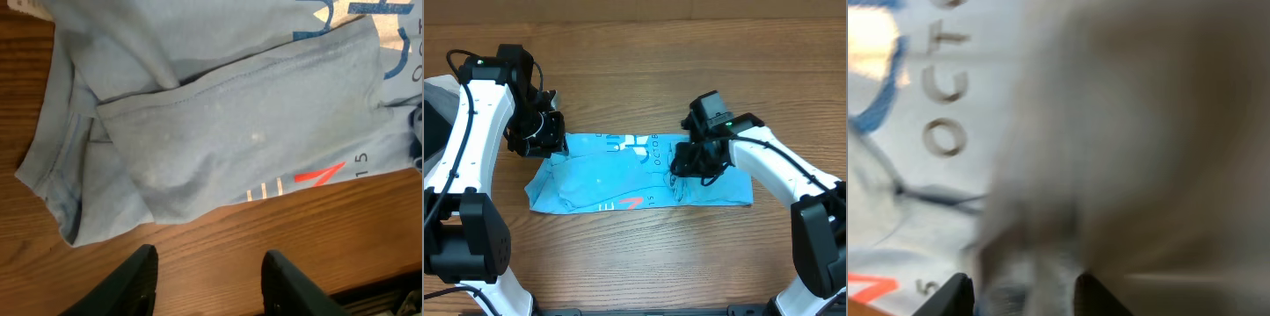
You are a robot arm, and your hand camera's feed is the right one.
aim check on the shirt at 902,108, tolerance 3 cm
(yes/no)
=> no
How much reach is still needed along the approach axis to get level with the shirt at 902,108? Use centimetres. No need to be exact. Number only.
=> 5
